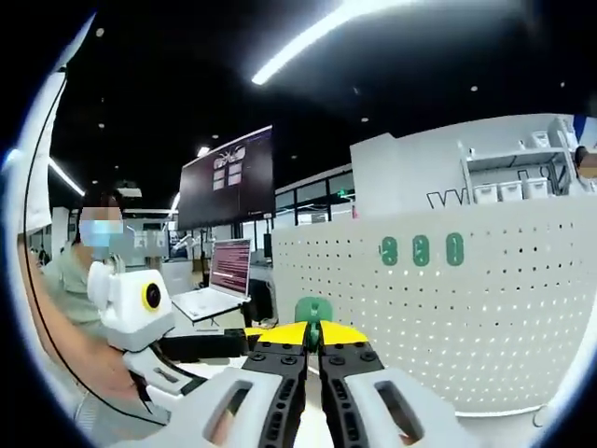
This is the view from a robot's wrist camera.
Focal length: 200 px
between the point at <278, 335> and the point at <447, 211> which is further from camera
Measured from the camera, the farther of the point at <278, 335> and the point at <447, 211> is the point at <447, 211>.
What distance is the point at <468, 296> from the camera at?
The camera depth at the point at <468, 296> is 19.3 cm.
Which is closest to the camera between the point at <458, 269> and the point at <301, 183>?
Comparing the point at <458, 269> and the point at <301, 183>, the smaller distance from the camera belongs to the point at <458, 269>.
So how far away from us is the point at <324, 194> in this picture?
The point at <324, 194> has a depth from the camera of 427.1 cm.
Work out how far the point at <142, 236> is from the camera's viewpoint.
In camera coordinates, the point at <142, 236> has a depth of 422.4 cm.
